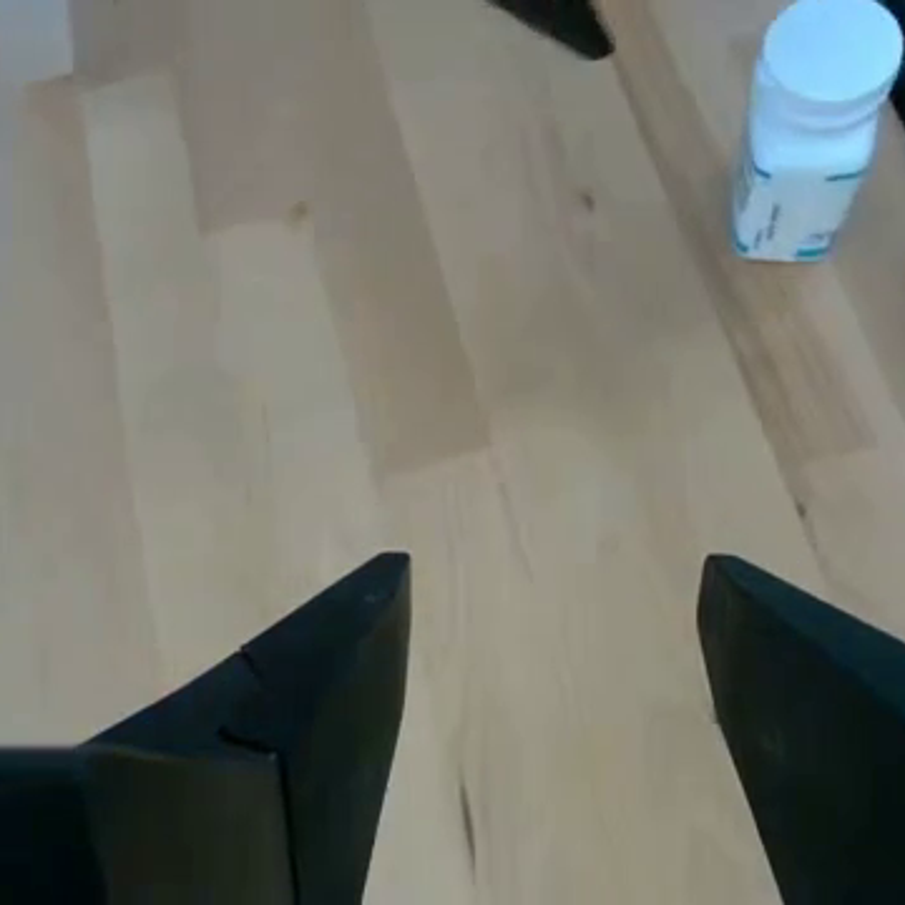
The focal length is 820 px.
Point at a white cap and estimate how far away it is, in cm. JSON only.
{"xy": [835, 46], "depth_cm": 23.7}
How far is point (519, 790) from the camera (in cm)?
26.8
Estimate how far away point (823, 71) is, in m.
0.235
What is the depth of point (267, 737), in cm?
6.1
